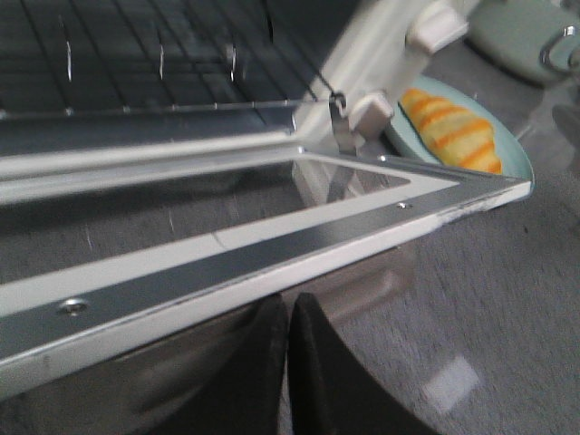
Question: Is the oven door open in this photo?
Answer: Yes, the oven door is open.

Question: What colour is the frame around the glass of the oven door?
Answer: White

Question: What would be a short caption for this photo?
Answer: Open toaster oven beside a plate of food

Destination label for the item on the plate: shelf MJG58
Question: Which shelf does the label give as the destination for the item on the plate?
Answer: The label gives shelf MJG58 as the destination.

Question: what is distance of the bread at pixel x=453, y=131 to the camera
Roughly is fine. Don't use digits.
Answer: forty-six centimetres

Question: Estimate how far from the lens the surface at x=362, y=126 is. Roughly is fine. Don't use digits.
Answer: thirty-two centimetres

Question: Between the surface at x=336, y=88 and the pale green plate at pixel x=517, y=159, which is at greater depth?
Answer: the pale green plate at pixel x=517, y=159

